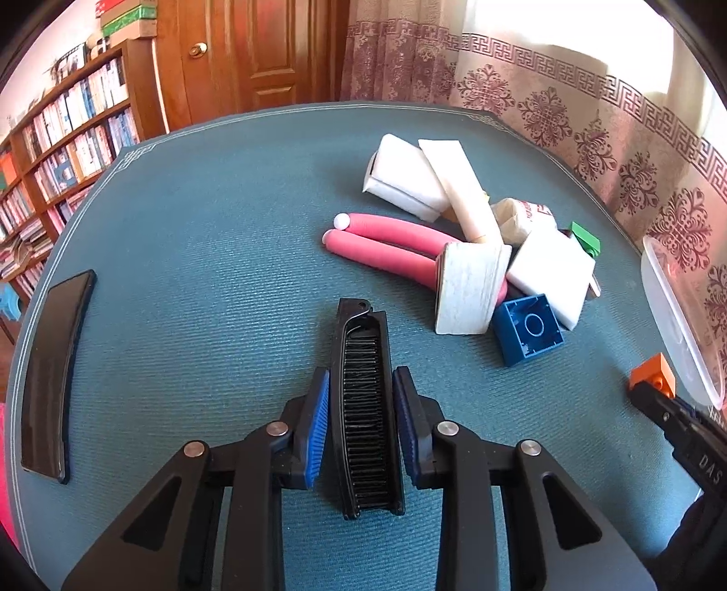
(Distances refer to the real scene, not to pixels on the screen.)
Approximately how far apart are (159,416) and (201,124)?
1.605ft

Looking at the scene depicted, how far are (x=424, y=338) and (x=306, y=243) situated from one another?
0.319ft

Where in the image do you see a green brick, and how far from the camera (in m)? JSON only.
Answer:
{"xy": [586, 237], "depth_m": 0.166}

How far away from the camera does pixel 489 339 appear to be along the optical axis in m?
0.14

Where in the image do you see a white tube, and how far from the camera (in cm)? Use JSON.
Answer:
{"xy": [459, 187], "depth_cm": 17.3}

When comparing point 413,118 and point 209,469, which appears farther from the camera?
point 413,118

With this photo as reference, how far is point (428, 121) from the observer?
0.36m

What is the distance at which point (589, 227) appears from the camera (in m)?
0.23

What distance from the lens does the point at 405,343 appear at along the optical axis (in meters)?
0.14

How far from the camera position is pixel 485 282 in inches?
4.70

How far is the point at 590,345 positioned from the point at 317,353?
0.600ft

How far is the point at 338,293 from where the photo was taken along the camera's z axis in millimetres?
157

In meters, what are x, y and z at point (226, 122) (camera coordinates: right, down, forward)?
(-0.220, -0.300, 0.350)

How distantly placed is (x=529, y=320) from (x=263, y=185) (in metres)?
0.23

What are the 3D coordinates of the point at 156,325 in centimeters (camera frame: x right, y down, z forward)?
(-12.4, 1.3, 13.7)

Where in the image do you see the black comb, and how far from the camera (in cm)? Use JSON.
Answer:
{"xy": [366, 409], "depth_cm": 10.6}

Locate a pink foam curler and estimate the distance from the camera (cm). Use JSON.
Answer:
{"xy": [385, 249], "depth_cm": 15.9}

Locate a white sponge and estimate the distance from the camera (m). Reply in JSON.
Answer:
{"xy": [550, 275], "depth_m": 0.136}

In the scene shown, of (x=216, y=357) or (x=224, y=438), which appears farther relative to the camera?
(x=216, y=357)

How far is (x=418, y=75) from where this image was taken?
52.2cm

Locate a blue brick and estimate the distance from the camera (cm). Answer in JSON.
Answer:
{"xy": [530, 330], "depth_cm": 12.9}

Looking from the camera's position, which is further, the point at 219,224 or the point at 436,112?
the point at 436,112

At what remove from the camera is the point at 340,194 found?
215 mm
